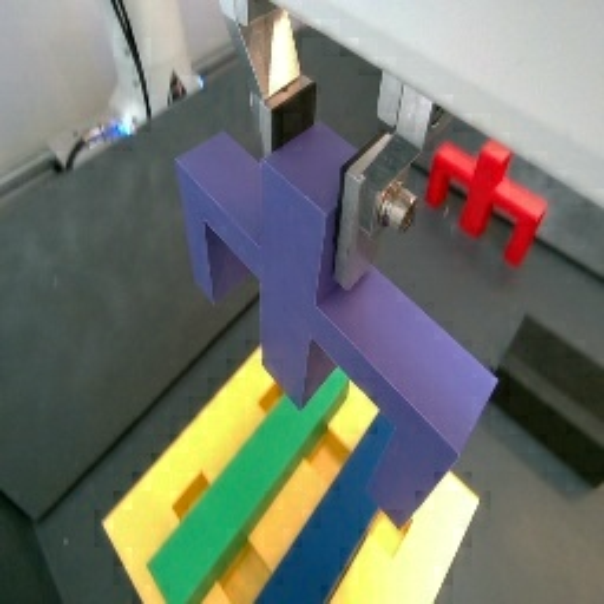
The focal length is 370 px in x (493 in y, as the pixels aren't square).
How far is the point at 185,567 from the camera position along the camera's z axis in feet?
0.894

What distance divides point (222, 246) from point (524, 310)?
438mm

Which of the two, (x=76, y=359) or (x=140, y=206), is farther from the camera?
(x=140, y=206)

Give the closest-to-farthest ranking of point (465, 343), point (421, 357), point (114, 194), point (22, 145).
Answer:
point (421, 357) → point (114, 194) → point (465, 343) → point (22, 145)

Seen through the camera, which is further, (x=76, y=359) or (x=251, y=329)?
(x=251, y=329)

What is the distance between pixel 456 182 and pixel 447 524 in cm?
43.9

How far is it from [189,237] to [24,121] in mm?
679

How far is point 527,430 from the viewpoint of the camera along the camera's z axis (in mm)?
398

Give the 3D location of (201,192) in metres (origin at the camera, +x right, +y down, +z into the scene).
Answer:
(-0.044, -0.040, 0.176)

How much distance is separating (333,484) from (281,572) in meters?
0.063

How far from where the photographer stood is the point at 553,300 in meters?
0.486

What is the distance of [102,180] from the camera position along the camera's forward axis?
15.70 inches

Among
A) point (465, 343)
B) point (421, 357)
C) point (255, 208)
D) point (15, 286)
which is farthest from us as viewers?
point (465, 343)

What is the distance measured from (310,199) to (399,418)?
0.068 m

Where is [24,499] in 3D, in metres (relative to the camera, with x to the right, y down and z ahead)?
(-0.264, 0.143, 0.357)

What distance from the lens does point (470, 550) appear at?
34.4cm

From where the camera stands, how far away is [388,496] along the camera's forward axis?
0.542ft

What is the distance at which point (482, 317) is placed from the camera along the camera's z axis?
477 millimetres

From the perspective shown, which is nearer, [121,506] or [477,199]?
[121,506]

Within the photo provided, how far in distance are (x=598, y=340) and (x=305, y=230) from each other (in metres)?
0.497

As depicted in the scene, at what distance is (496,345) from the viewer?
1.494 ft

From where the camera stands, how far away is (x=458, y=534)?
11.86 inches

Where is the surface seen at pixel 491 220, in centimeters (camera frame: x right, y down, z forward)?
(30.4, -9.7, 56.7)
